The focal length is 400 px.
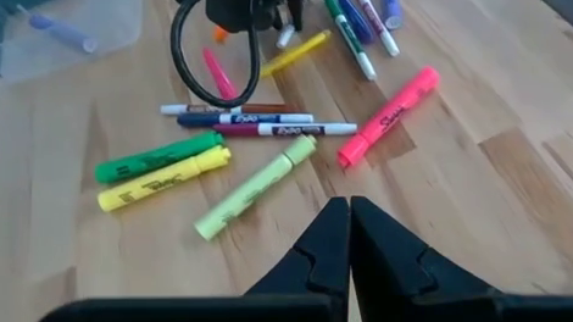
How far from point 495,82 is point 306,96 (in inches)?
6.85

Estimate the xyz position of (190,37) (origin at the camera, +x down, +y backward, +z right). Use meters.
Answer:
(-0.146, -0.467, -0.112)

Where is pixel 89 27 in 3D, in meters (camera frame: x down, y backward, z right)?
(-0.153, -0.458, -0.224)

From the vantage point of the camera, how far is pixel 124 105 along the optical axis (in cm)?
43.7

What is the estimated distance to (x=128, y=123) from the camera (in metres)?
0.422

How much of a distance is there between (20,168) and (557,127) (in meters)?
0.513

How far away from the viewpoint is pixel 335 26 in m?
0.419

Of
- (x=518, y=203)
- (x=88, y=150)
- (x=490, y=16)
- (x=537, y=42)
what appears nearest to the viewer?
(x=518, y=203)

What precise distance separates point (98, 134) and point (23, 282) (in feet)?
0.494

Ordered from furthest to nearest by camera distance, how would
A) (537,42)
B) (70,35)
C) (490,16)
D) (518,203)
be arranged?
(70,35)
(490,16)
(537,42)
(518,203)

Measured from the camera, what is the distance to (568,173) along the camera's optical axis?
28.5 cm

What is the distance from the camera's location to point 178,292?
0.319m

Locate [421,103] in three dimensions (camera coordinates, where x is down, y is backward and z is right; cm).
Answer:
(-5.2, -34.7, 12.2)

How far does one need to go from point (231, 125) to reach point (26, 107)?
270mm

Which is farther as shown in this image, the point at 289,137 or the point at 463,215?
the point at 289,137

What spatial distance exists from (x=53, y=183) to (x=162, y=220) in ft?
0.448

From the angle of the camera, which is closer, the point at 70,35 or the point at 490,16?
the point at 490,16

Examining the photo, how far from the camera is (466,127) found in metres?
0.325

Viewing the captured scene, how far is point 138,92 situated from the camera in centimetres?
44.2

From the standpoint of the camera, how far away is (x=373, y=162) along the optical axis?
33.1 cm

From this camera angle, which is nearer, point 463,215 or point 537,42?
point 463,215

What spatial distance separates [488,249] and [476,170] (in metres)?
0.064

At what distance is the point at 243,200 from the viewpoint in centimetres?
33.0
